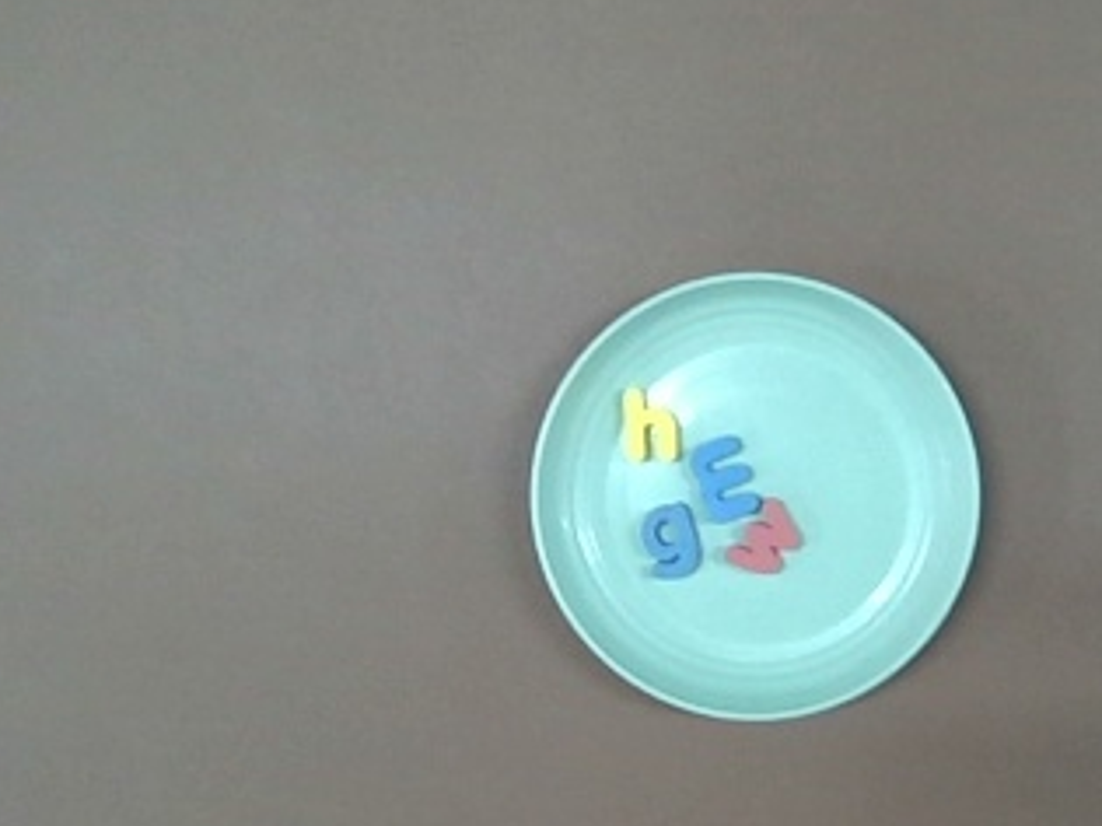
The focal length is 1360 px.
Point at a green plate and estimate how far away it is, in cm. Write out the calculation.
Position in the image: (865, 460)
Endpoints: (530, 497), (981, 497)
Apparent size = 981 - 530 = 451 px
True size: about 20.2 cm
Depth = focal length * true size / apparent size = 1360 * 20.2 / 451 = 60.9 cm
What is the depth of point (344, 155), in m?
0.617
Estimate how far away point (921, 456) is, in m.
0.614
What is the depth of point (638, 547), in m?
0.626
